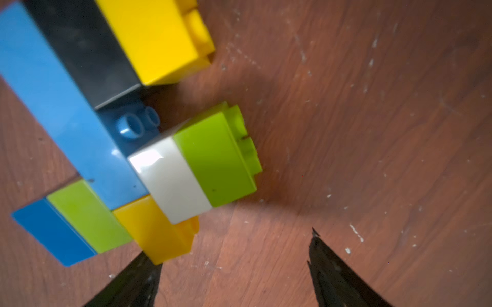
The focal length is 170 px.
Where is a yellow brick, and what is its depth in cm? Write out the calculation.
Location: (157, 233)
Edge pixels: (140, 198), (186, 253)
Size in the image = √((186 − 140)² + (253 − 198)²) = 72 px
Physical size ≈ 3.0 cm
Distance = focal length × physical size ÷ size in the image = 170 × 3.0 ÷ 72 = 7.1 cm
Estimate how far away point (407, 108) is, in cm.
8.9
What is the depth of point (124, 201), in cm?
6.8
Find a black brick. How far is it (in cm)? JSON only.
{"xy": [79, 48], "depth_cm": 5.4}
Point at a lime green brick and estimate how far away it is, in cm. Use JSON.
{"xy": [85, 215], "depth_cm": 7.6}
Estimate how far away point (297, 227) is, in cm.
11.3
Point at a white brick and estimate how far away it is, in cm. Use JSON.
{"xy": [170, 180], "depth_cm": 6.4}
